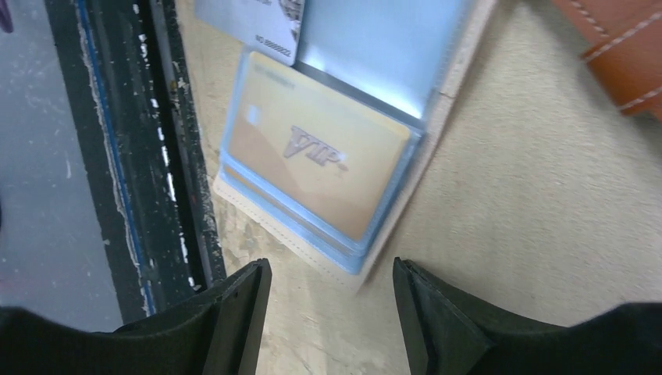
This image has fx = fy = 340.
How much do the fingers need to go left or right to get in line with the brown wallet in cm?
Right by 7.3 cm.
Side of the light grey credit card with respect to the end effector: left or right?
Left.
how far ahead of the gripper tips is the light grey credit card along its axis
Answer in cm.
Roughly 8.0 cm.
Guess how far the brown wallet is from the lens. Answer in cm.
Roughly 8.4 cm.
